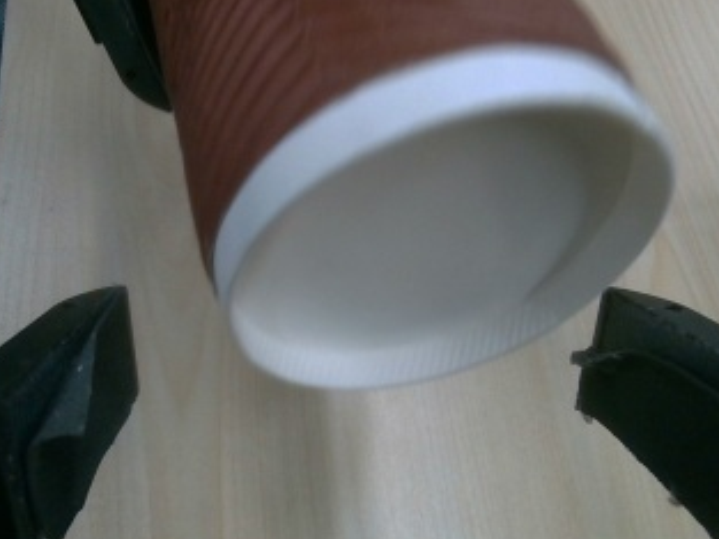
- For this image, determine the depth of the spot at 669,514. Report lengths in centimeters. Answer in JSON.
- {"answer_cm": 17.9}
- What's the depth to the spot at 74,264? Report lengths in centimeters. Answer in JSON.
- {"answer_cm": 15.8}
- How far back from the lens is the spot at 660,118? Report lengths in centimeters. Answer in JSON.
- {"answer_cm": 23.8}
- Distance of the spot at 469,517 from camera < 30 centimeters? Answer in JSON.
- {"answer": true}
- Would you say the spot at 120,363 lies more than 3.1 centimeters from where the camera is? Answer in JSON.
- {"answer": true}
